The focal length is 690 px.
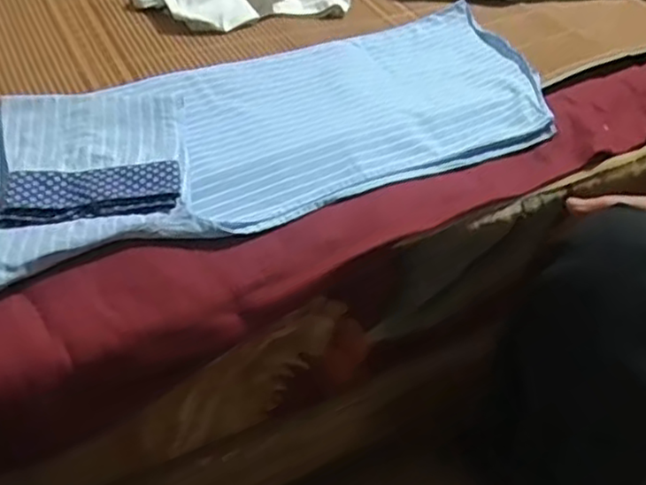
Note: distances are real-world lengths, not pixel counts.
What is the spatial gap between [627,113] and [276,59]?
0.374 m

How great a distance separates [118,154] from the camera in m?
0.586

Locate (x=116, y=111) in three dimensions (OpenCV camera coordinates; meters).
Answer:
(-0.182, -0.115, 0.623)

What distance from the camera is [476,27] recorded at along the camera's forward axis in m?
0.809

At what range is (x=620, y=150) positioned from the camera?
2.214 feet

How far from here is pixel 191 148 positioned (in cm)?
60.3

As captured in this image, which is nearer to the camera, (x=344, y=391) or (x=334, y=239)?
(x=334, y=239)

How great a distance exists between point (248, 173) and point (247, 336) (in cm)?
14.0

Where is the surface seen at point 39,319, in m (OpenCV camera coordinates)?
(-0.194, 0.052, 0.488)

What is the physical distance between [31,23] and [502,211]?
1.779 feet

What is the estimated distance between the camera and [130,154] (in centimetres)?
58.6

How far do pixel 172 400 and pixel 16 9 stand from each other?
498 mm

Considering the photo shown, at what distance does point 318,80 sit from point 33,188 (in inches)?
11.75

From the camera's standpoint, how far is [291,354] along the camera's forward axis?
1.978 feet

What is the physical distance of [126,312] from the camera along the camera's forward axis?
0.501 m

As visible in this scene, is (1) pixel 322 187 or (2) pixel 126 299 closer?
(2) pixel 126 299

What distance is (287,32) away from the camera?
2.649ft

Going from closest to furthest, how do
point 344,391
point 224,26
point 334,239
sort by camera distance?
1. point 334,239
2. point 344,391
3. point 224,26

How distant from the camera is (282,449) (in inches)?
26.66

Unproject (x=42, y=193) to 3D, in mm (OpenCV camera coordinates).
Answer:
(-211, -37, 537)

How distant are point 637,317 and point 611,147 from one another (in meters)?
0.305

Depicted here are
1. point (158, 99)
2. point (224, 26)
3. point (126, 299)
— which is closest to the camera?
point (126, 299)

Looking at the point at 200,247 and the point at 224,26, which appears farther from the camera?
the point at 224,26
